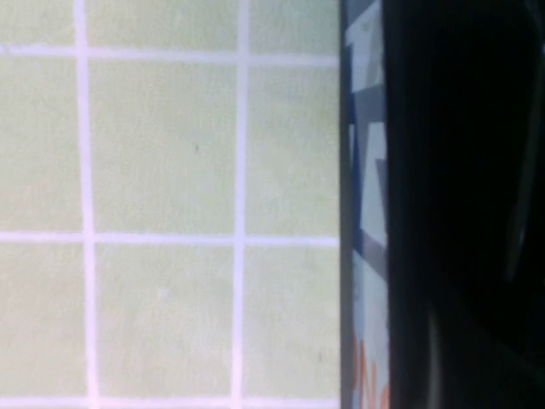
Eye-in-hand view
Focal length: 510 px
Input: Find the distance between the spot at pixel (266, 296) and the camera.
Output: About 14.3 centimetres
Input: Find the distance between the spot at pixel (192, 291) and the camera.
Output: About 14.2 centimetres
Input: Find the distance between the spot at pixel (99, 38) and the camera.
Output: About 13.0 centimetres
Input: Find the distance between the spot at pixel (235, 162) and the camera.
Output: About 13.6 centimetres
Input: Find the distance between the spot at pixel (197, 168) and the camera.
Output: About 13.6 centimetres
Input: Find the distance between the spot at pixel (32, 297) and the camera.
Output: About 14.1 centimetres
